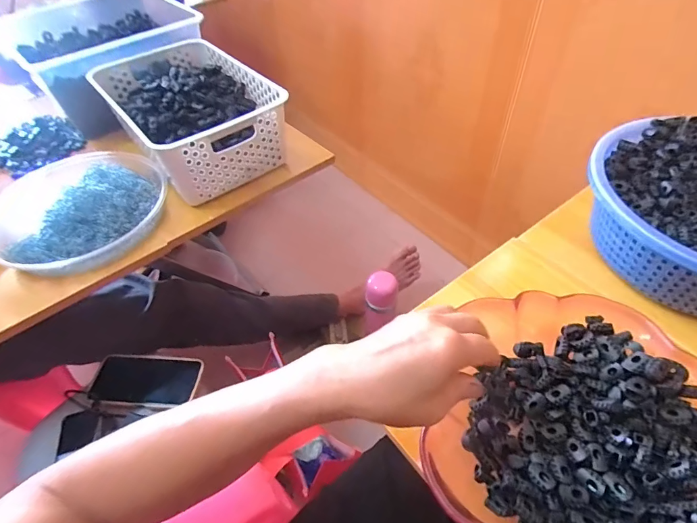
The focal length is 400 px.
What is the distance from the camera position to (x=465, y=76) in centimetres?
82.4

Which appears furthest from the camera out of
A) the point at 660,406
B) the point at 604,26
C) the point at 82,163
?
the point at 82,163

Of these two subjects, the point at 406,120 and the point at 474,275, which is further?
the point at 406,120

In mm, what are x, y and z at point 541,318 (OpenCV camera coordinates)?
(193, 57, 402)

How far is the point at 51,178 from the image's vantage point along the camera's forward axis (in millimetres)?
605

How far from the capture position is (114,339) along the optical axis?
701mm

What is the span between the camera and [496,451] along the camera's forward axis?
0.338 meters

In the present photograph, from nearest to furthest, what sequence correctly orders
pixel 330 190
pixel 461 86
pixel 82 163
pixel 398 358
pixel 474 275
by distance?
pixel 398 358 → pixel 474 275 → pixel 82 163 → pixel 461 86 → pixel 330 190

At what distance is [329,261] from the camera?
53.13 inches

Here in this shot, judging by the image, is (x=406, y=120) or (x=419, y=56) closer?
(x=419, y=56)

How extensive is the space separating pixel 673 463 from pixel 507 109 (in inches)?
25.63

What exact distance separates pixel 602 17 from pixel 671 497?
1.977ft

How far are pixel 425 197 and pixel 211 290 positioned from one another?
2.099 feet

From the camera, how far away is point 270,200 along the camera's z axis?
1248 mm

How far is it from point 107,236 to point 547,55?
719 millimetres

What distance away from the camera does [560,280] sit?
483 millimetres

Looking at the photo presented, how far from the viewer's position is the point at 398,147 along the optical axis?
1096 mm

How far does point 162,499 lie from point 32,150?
2.205 ft

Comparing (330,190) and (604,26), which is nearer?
(604,26)

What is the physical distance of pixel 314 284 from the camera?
1359 mm

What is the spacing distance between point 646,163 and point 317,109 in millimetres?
956

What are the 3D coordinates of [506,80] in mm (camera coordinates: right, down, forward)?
(292, -335, 741)

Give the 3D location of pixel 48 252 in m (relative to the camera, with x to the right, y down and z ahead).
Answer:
(-0.383, -0.012, 0.514)
